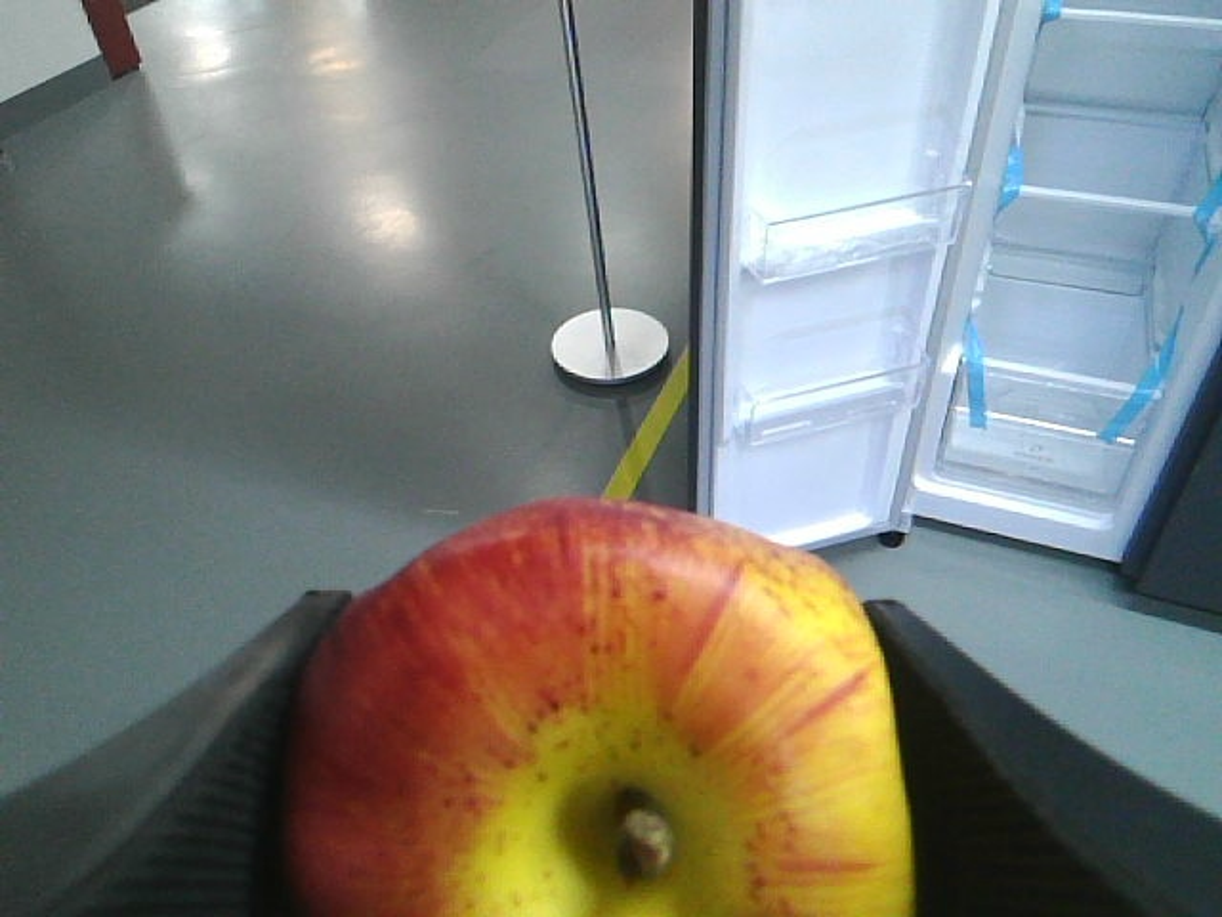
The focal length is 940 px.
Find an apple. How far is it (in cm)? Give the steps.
Pixel: (604, 707)
Edges: (294, 707), (890, 707)
Span in pixels = 890 - 294 = 596 px
Real span: about 6.0 cm
Depth = focal length * real span / span in pixels = 940 * 6.0 / 596 = 9.5 cm
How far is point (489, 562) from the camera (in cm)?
9.5
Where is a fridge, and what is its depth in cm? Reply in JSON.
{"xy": [957, 266], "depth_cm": 130.3}
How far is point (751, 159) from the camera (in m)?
1.10
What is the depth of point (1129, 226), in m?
1.70
